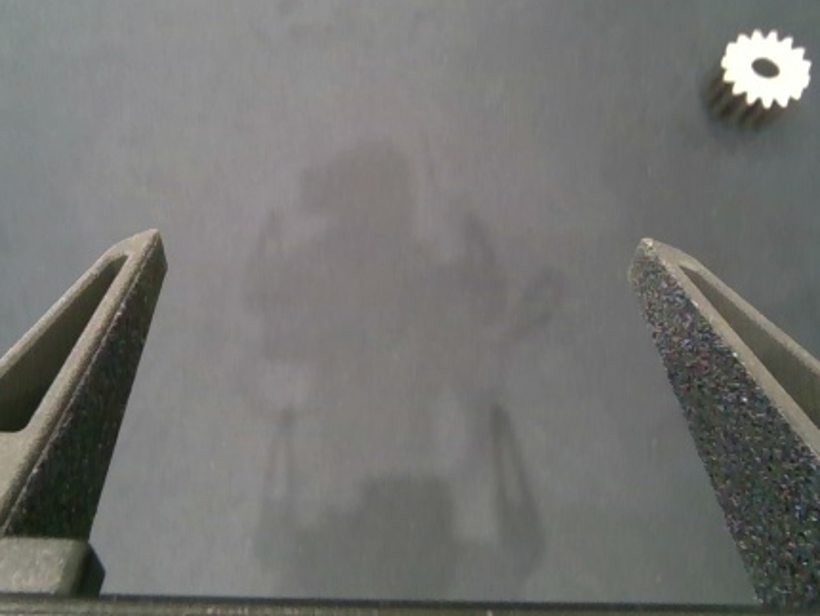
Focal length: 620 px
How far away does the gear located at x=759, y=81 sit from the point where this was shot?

31.4cm

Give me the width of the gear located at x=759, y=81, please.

4.1cm

